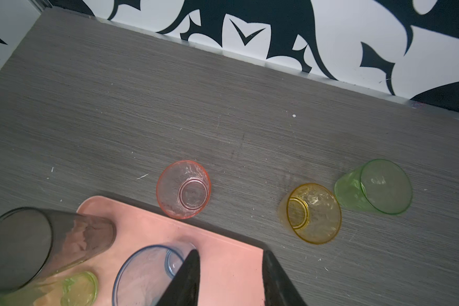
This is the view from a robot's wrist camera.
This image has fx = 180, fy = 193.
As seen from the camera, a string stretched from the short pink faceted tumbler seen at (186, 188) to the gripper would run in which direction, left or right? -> Right.
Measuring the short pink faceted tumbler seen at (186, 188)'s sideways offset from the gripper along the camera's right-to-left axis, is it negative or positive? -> Positive.
